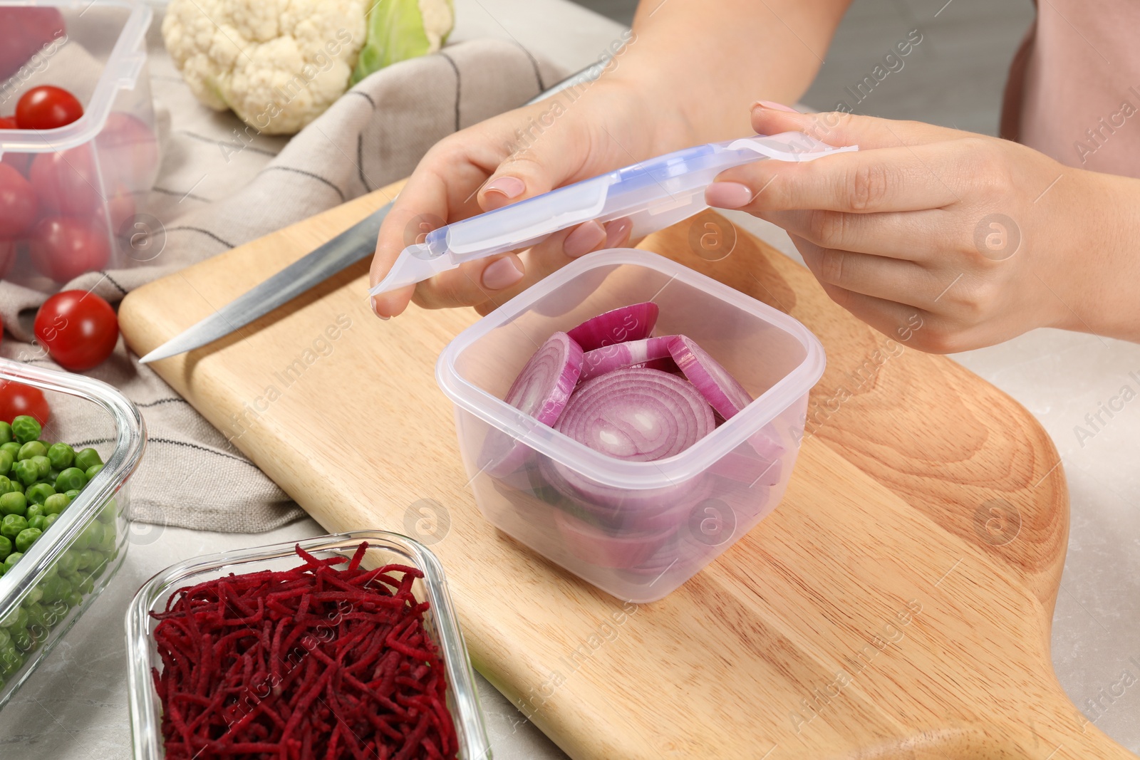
The estimated length of the blue plastic lid is 13 cm.
The physical width of the red tomato seen at (77, 330) comes out to 3 cm.
